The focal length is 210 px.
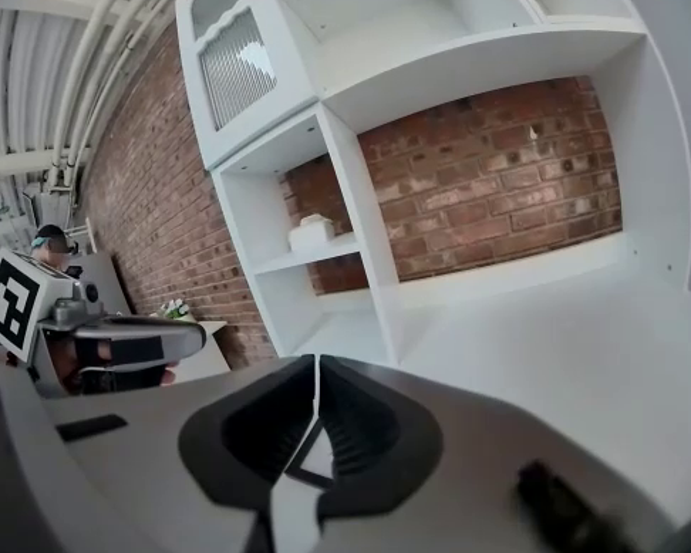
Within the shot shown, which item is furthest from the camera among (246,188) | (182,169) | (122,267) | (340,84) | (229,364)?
(122,267)

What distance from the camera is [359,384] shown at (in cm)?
8.1

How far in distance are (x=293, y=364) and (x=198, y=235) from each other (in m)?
1.091

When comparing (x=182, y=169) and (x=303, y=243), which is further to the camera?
(x=182, y=169)

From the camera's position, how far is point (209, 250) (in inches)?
35.78

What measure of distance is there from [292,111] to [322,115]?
0.177 feet

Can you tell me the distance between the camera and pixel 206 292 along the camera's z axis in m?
1.023

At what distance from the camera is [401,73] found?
0.253 meters

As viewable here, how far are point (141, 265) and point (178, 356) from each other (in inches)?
71.36

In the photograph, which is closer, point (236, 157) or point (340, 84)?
point (340, 84)

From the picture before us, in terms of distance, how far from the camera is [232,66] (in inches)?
10.89

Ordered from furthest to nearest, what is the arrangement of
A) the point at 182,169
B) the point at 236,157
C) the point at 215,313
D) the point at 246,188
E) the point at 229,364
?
1. the point at 229,364
2. the point at 215,313
3. the point at 182,169
4. the point at 246,188
5. the point at 236,157

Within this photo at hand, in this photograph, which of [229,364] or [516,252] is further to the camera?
[229,364]

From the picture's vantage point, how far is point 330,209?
66.7cm

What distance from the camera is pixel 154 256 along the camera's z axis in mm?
1115

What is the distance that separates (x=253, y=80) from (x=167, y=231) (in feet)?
3.685

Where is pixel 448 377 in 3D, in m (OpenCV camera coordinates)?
(0.181, 0.178, 0.351)

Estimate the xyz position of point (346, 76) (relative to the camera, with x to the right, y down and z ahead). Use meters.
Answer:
(0.011, -0.316, 0.257)

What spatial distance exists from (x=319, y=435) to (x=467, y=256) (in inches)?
23.03

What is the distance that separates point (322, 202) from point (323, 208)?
0.063 ft

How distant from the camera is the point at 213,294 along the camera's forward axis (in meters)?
1.007

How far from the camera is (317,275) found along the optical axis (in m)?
0.769

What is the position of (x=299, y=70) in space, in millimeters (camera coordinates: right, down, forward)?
(-66, -336, 252)
